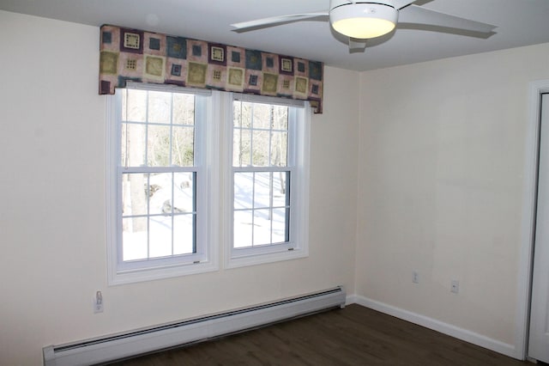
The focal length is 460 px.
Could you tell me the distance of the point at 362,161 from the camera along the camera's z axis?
16.1 ft

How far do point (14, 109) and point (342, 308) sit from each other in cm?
348

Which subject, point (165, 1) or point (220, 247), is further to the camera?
point (220, 247)

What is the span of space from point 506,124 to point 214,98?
7.90ft

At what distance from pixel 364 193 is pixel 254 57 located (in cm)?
188

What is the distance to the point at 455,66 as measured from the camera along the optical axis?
4.07 meters

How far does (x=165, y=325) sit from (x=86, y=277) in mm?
741

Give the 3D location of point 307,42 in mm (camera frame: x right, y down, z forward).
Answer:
(262, -1111, 3658)

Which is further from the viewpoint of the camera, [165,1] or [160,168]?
[160,168]

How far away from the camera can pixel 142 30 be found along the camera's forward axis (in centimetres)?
338

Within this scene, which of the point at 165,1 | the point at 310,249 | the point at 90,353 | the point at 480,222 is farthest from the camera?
the point at 310,249

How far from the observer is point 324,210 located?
471cm

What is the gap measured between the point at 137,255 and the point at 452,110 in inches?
117

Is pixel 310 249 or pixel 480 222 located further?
pixel 310 249

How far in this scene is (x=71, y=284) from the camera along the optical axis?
331cm

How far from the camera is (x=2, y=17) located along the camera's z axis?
2.97 m

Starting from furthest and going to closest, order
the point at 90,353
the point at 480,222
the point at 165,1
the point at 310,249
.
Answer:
1. the point at 310,249
2. the point at 480,222
3. the point at 90,353
4. the point at 165,1

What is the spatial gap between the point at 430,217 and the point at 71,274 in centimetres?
308

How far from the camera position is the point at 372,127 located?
4801 mm

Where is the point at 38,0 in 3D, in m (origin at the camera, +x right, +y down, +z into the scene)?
(-1.39, -1.08, 2.72)

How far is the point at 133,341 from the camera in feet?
11.4

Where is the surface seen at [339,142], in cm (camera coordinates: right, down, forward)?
(67, -42, 478)

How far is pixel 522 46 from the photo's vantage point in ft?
11.9
